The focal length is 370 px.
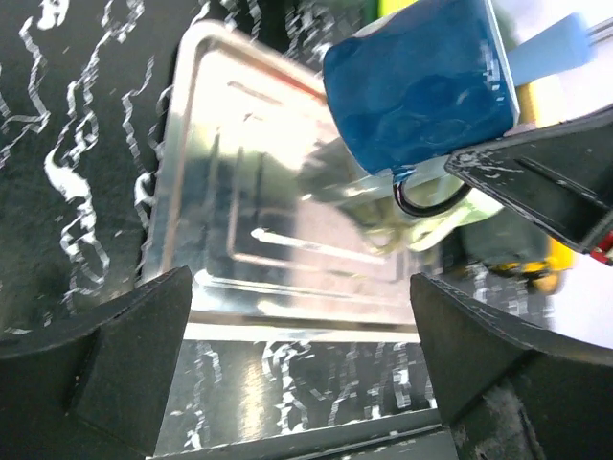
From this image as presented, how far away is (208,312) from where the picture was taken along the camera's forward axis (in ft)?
0.934

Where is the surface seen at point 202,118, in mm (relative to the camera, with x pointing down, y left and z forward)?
(-94, 86, 305)

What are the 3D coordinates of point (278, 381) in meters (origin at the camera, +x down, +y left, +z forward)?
(0.126, 0.025, 0.316)

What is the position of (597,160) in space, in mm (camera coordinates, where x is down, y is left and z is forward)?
(-35, -138, 176)

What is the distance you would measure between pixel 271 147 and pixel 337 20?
0.200 m

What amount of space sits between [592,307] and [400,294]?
19.77 inches

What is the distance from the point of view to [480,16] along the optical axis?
172mm

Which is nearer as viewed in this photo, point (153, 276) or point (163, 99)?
point (153, 276)

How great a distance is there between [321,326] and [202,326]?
118 mm

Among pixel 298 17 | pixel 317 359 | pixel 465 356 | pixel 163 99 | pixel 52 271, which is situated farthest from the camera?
pixel 298 17

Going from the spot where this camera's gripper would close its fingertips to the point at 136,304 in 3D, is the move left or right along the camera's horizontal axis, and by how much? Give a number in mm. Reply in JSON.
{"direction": "left", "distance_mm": 46}

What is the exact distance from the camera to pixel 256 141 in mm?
335

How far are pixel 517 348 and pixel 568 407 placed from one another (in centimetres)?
1.6

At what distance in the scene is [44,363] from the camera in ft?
0.211

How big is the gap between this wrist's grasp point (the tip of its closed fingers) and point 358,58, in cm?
13.1

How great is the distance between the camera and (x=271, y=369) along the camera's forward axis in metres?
0.313

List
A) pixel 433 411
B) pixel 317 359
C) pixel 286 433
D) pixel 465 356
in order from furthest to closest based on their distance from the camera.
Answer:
1. pixel 433 411
2. pixel 317 359
3. pixel 286 433
4. pixel 465 356

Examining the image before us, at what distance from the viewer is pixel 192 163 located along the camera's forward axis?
0.294 metres

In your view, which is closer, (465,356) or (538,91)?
(465,356)

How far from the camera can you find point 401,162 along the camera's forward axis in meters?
0.218

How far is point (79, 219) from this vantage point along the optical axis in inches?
9.49

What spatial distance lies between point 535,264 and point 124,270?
52.0 centimetres

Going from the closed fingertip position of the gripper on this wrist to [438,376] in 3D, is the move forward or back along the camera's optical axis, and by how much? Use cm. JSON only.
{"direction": "back", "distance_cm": 2.9}

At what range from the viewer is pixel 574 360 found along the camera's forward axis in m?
0.065

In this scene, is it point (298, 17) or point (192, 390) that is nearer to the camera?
point (192, 390)

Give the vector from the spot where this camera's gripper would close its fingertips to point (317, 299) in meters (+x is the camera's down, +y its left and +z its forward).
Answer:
(0.043, -0.011, 0.203)

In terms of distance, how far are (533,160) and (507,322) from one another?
0.427 feet
